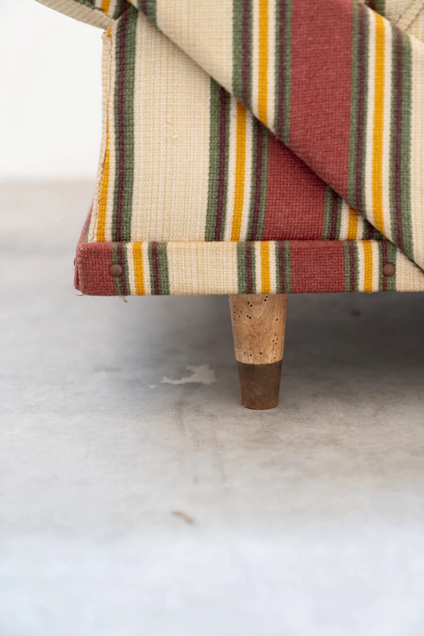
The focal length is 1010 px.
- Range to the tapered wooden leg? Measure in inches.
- 42.2 inches.
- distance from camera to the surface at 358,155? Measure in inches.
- 38.1 inches.
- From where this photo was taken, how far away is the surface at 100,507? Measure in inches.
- 35.2 inches.
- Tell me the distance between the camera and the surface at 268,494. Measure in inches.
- 35.7 inches.
